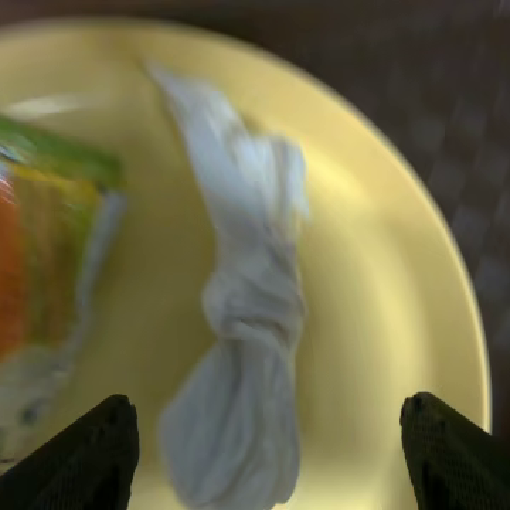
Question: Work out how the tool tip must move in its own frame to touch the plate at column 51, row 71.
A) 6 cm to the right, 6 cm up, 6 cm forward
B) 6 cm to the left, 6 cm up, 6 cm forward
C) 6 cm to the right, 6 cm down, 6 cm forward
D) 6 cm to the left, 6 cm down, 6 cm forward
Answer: B

